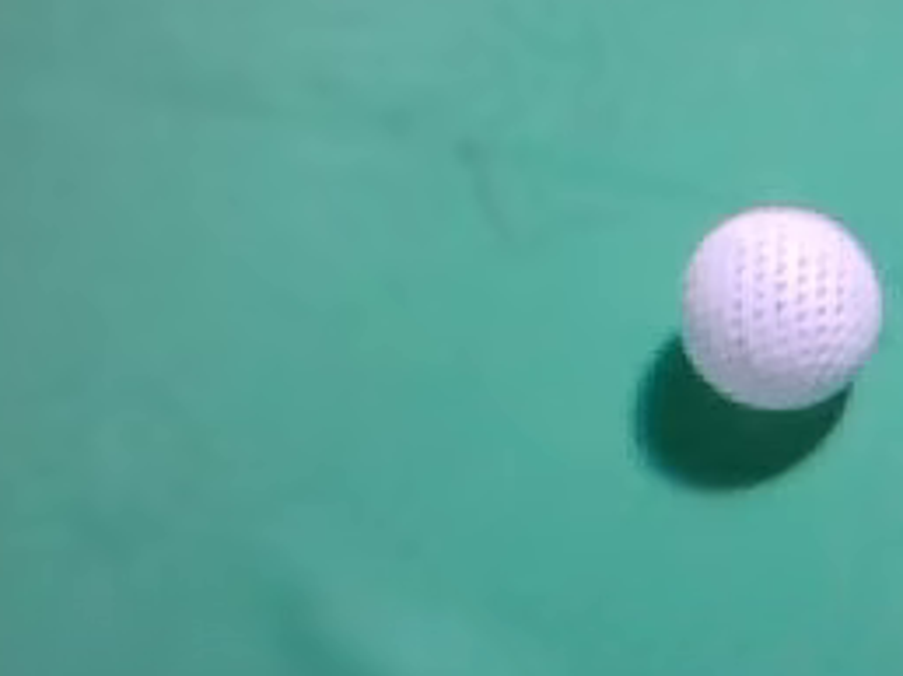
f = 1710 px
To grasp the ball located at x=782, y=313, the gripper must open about 4.0 centimetres.
